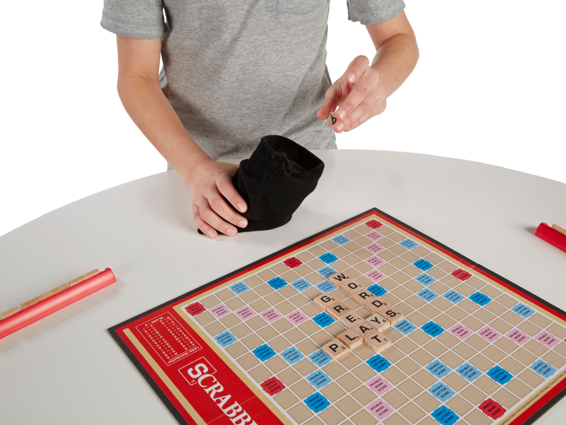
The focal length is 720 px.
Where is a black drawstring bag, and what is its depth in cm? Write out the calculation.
Pixel: (275, 182)
Edge pixels: (245, 230), (299, 144)
Span in the image = √((299 − 245)² + (230 − 144)²) = 102 px
Real span ≈ 13.5 cm
Distance = focal length × real span / span in the image = 720 × 13.5 / 102 = 95.3 cm
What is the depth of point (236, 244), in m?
0.98
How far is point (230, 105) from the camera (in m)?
1.18
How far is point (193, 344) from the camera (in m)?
0.83
